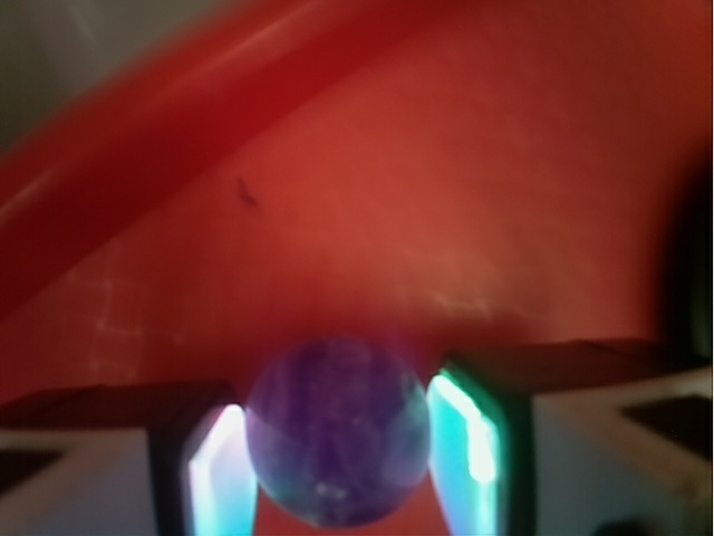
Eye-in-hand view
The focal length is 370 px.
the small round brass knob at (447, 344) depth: not found
depth reading for point (374, 107): 7cm
